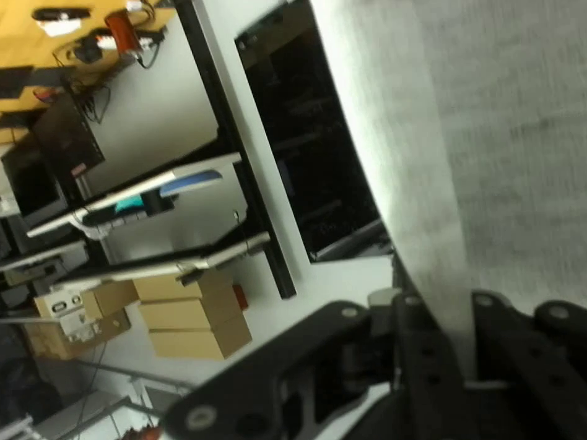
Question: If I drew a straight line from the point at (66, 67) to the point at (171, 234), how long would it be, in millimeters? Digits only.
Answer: 963

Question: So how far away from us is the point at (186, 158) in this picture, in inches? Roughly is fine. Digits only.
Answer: 74

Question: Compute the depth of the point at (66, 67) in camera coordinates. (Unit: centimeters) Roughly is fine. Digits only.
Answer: 221

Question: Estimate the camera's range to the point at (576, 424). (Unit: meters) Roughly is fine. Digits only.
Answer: 0.07

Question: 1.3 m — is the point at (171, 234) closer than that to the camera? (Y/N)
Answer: N

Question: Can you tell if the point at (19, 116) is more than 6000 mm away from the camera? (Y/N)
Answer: N

